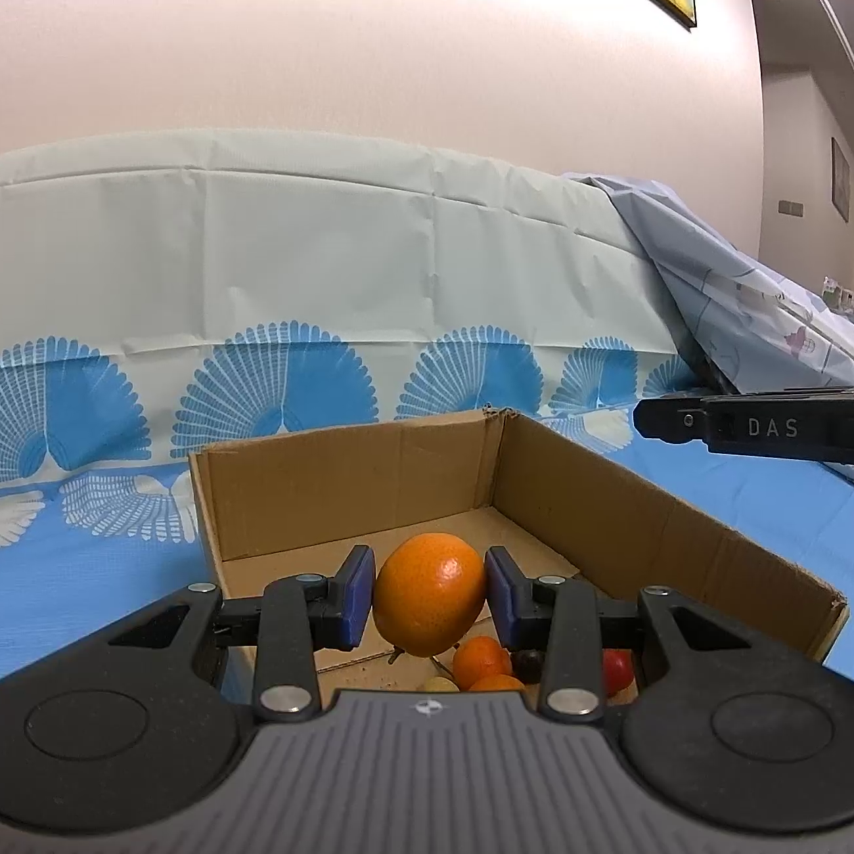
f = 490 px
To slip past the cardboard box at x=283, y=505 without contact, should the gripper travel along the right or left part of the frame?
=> right
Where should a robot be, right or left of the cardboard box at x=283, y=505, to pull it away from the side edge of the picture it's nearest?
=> right
